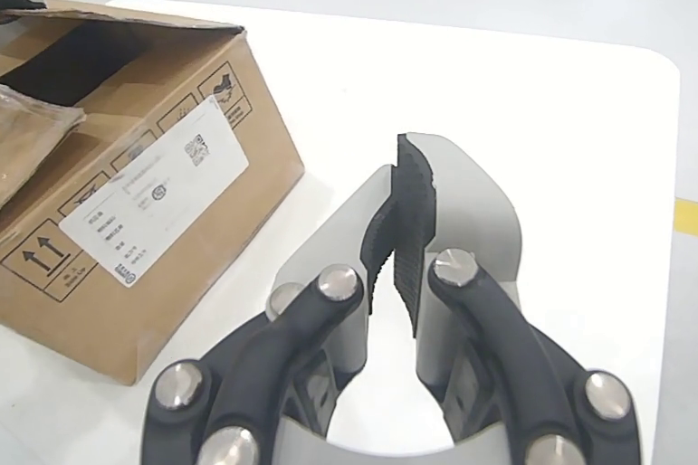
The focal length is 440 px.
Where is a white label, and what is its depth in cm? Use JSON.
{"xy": [134, 215], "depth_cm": 29.5}
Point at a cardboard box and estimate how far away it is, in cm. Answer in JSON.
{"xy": [74, 195], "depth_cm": 25.6}
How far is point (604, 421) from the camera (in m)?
0.066
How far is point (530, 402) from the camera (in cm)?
6.5
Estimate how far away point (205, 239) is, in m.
0.358
